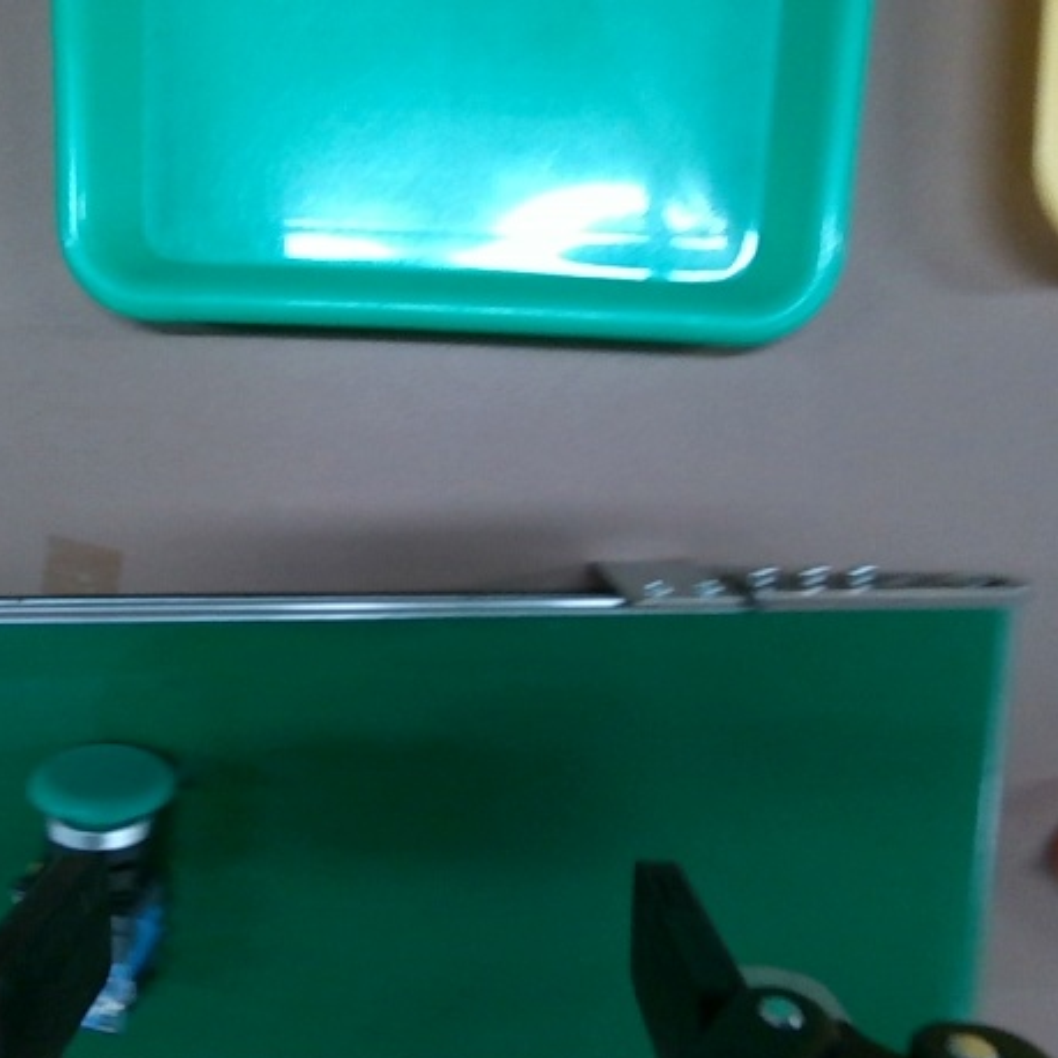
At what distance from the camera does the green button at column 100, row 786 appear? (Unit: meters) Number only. 0.264
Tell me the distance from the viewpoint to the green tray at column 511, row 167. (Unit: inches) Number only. 11.8
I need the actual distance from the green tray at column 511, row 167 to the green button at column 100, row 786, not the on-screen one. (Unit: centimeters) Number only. 23.8
